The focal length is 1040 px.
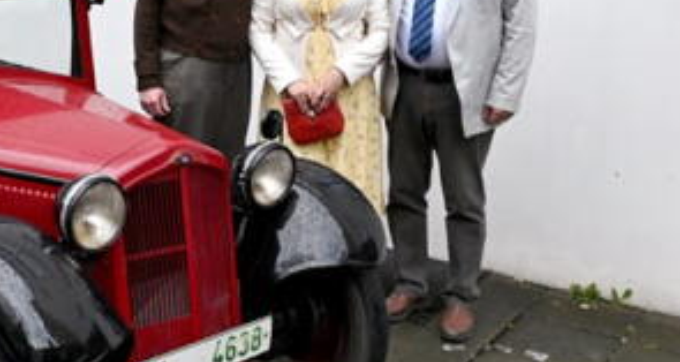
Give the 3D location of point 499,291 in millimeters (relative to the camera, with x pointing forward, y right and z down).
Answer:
(5062, 735, 520)

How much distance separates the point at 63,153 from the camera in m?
2.92

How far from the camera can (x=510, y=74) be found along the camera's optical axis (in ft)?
13.9

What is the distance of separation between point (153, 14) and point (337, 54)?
31.7 inches

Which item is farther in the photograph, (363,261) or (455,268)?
(455,268)

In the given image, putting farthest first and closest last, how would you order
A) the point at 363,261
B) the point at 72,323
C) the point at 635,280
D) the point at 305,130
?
the point at 635,280
the point at 305,130
the point at 363,261
the point at 72,323

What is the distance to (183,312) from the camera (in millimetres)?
2978

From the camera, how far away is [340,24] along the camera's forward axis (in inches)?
165

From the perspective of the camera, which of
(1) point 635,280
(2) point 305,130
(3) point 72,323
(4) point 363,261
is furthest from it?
(1) point 635,280

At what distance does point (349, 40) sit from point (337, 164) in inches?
19.6

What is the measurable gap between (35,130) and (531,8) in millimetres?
2109

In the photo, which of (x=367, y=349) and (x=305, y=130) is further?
(x=305, y=130)

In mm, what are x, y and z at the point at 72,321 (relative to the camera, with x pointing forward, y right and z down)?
(2522, -658, 349)

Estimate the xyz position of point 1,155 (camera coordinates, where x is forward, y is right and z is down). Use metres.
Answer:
(2.95, -0.99, -0.07)

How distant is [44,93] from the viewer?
349 centimetres

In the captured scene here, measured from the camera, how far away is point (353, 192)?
362 centimetres

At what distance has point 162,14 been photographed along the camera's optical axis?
4.38 meters

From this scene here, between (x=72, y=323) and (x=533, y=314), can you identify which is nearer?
(x=72, y=323)

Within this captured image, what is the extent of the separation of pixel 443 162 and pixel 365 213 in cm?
99

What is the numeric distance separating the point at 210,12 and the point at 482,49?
1.10 meters

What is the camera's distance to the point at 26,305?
2.50 metres

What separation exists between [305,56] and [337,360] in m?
1.29

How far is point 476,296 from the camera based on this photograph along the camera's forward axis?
178 inches
